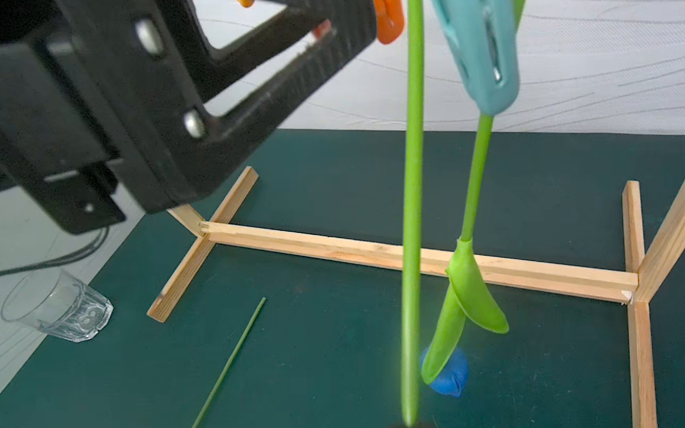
The z-distance from the camera to the surface at column 128, row 74 is 10.0 cm.
From the lens, the surface at column 199, row 288 is about 57.4 cm away.
Compared with the surface at column 285, row 397, the surface at column 158, row 339 is farther from the lens by 13.3 cm.
Of the surface at column 568, row 340 and the surface at column 491, row 272, the more remote from the camera is the surface at column 491, row 272.
The direct distance between the surface at column 568, row 340 and the surface at column 491, row 272 works out to 10.1 cm.
Looking through the camera, the surface at column 554, row 353 is about 32.1 cm away.
Straight-line distance, the surface at column 199, row 288 to the surface at column 158, row 339: 8.2 cm.
